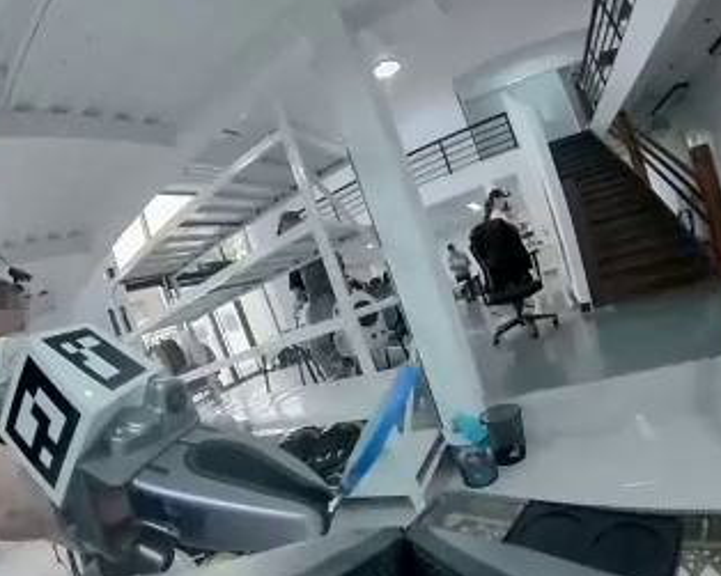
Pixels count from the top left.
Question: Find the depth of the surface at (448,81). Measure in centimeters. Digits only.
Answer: 721.1

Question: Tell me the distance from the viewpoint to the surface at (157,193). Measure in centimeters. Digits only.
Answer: 305.3

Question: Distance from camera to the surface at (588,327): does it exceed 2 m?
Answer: yes

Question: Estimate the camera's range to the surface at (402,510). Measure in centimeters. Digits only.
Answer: 148.1

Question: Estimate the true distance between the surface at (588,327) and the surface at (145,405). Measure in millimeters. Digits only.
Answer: 3029

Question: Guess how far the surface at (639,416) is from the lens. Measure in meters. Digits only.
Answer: 1.398

